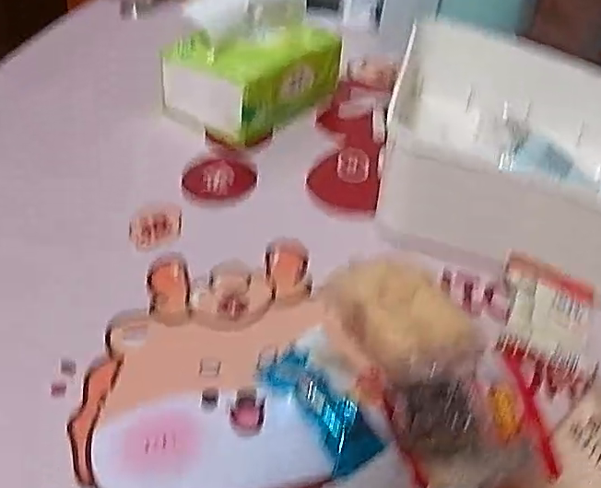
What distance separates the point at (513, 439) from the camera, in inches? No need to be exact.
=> 10 inches
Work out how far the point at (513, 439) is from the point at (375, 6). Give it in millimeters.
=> 558 millimeters
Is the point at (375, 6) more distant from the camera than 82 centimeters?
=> no
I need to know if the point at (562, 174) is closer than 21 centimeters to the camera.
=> no
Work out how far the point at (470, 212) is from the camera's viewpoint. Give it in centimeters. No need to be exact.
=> 35 centimeters
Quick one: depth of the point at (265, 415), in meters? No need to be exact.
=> 0.28 meters
